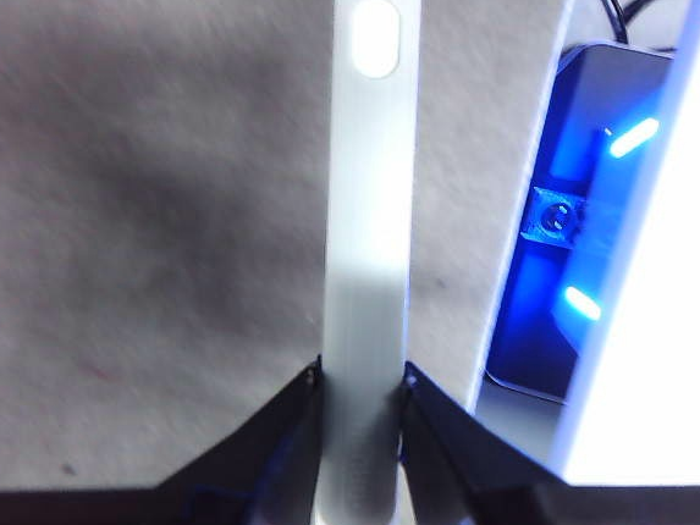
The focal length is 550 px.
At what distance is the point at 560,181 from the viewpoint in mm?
866

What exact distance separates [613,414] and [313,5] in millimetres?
195

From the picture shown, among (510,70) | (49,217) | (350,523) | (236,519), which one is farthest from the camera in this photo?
(49,217)

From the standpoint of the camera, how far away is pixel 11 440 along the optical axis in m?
0.235

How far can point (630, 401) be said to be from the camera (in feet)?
0.698

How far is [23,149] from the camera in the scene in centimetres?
22.8

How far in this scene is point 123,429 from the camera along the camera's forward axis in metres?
0.229

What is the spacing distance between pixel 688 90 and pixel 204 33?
0.182 m

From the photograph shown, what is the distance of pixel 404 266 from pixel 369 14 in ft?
0.169

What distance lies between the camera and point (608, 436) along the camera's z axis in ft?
0.704

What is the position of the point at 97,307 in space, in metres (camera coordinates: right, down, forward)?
(-0.102, 0.018, 0.228)

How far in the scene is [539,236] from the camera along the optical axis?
88.2 cm

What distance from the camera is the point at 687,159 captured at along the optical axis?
204 mm

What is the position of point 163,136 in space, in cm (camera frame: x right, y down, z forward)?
(-7.3, -5.0, 22.1)

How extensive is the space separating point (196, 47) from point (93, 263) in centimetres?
9.5

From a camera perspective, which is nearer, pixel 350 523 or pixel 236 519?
pixel 236 519

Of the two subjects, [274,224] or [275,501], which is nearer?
[275,501]
